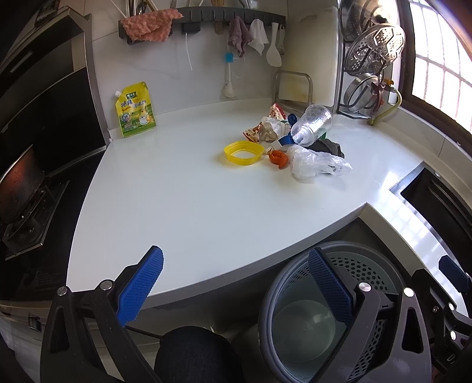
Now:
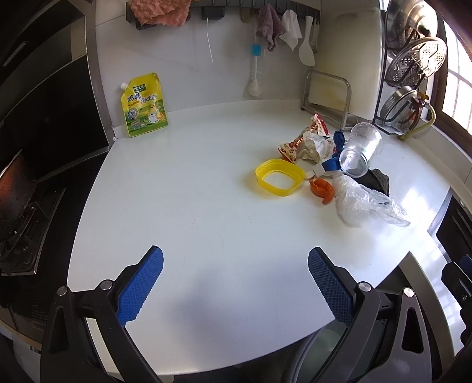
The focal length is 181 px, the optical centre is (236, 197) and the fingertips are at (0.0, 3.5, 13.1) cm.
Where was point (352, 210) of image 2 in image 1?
[299, 166]
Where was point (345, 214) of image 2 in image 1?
[294, 171]
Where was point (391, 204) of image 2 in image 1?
[333, 157]
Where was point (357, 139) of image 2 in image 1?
[306, 117]
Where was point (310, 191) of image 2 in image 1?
[269, 161]
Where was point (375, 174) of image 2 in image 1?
[324, 142]
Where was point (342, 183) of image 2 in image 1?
[293, 150]
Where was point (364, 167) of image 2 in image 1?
[311, 137]
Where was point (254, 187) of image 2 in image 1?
[224, 162]
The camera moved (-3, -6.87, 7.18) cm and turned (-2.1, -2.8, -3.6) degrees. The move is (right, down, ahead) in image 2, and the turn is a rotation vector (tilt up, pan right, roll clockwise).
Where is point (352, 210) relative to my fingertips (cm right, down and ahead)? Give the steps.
In image 1: (299, 166)
Lens distortion: too large to triangulate
Depth by eye ~ 19.9 cm
Right of the camera ~ 15.0 cm
Down from the camera ~ 1.7 cm
From the fingertips = (right, down, depth) - fingertips = (15.0, 1.7, 19.9) - (0.0, 3.5, 13.1) = (15.0, -1.8, 6.8) cm
Between the fingers? no
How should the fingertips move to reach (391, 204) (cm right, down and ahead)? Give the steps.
In image 1: (333, 157)
Lens distortion: too large to triangulate
Depth by eye ~ 16.9 cm
Right of the camera ~ 20.1 cm
Down from the camera ~ 0.9 cm
From the fingertips = (right, down, depth) - fingertips = (20.1, 0.9, 16.9) - (0.0, 3.5, 13.1) = (20.1, -2.6, 3.8) cm
Between the fingers? no
